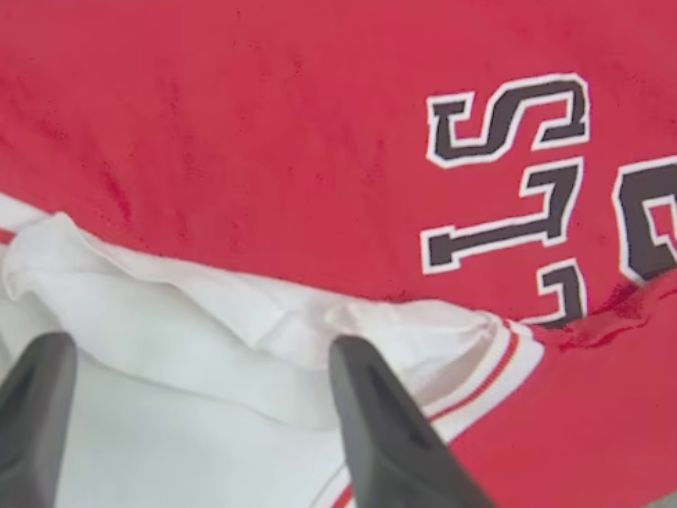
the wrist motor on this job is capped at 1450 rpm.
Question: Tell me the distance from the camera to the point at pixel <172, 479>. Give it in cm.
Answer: 16.7 cm

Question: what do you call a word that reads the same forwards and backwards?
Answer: It's called a palindrome.

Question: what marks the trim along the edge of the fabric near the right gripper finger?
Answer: a red stripe on white

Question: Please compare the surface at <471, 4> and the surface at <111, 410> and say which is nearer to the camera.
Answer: the surface at <111, 410>

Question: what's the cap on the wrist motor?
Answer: The wrist motor is capped at 1450 rpm.

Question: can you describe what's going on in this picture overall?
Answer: Two grey gripper fingers reach in from the bottom of the view over a red and white piece of clothing that looks like a sports jersey. Dark letters with white outlines run sideways on the right, and the white inner side of the fabric shows at the lower left.

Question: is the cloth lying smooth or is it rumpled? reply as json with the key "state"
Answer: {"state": "rumpled"}

